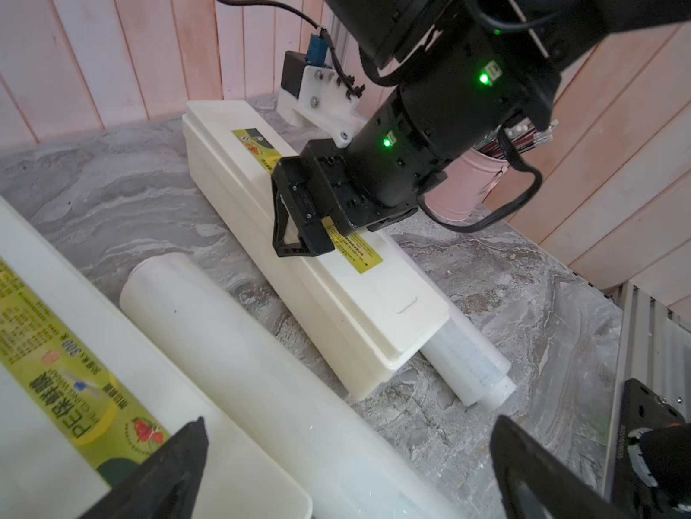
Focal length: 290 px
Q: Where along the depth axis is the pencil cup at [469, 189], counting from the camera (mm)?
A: Relative to the camera, the pencil cup at [469, 189] sits at a depth of 439 millimeters.
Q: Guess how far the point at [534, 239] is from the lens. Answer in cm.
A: The range from the camera to the point at [534, 239] is 57.5 centimeters.
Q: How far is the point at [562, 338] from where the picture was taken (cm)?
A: In this image, the depth of the point at [562, 338] is roughly 39.0 centimeters.
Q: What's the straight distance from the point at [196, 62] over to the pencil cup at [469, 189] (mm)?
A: The Euclidean distance from the point at [196, 62] to the pencil cup at [469, 189] measures 472 millimeters.
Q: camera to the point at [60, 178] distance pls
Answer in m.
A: Looking through the camera, the point at [60, 178] is about 0.342 meters away.
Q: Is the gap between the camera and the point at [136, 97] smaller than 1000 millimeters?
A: Yes.
